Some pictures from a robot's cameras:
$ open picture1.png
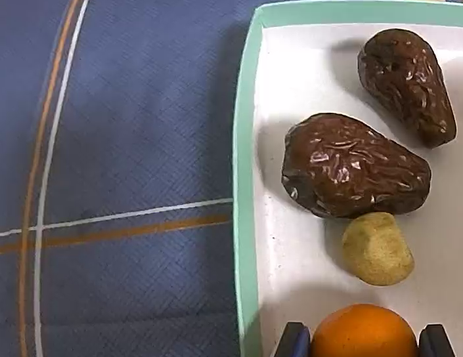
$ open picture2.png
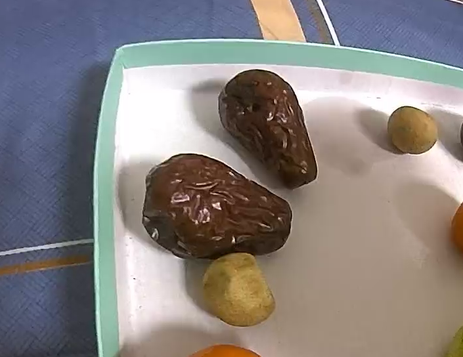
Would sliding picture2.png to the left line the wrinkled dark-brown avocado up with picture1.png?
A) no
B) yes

A) no

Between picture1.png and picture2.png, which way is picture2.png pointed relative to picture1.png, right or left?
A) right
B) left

A) right

